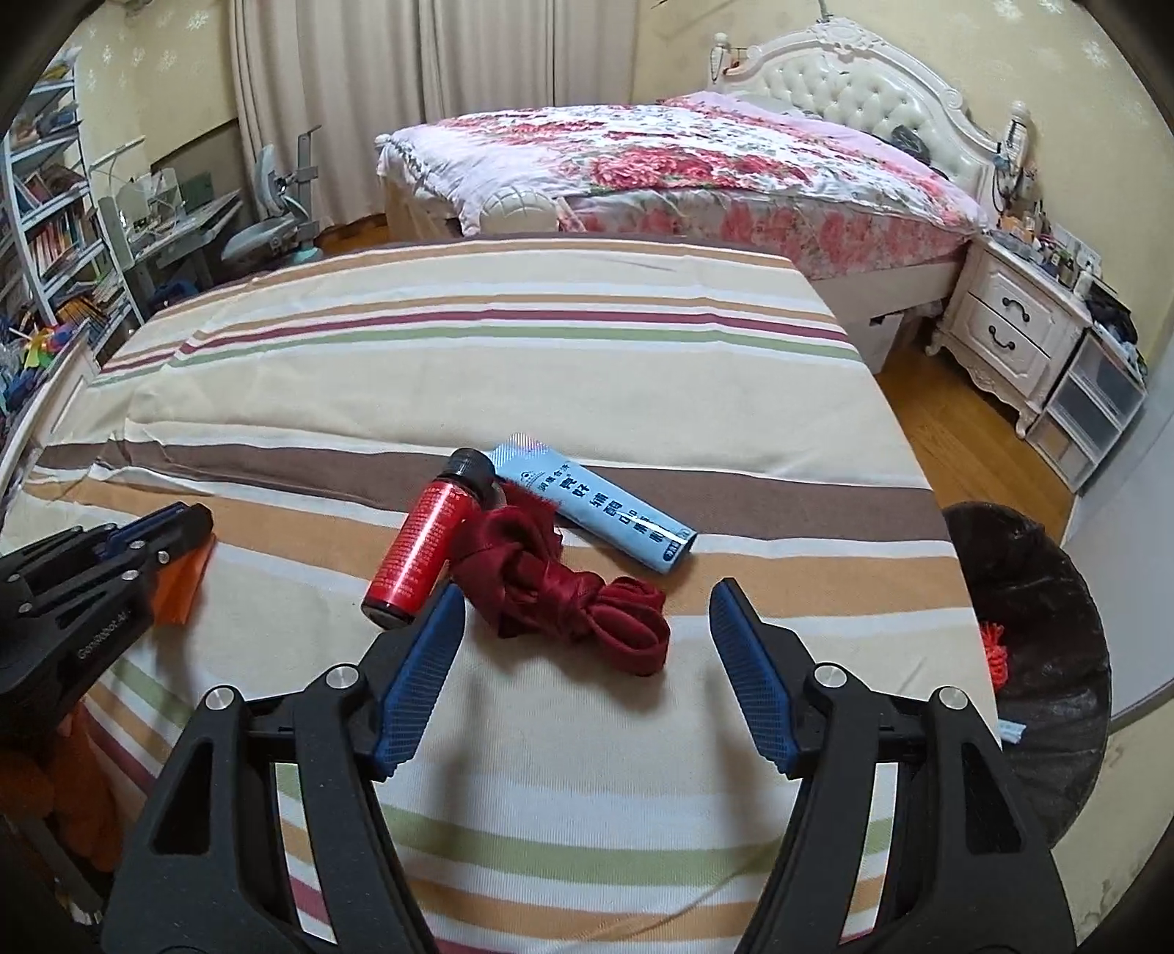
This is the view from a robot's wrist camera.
- Seen from behind a backlit sign showing this photo, does the light blue tube appear to the right or left of the small red bottle at pixel (417, 543)?
- Left
- Suppose the picture is mirrored left-to-right. Is the small red bottle at pixel (417, 543) then to the left or right of the light blue tube?
- Right
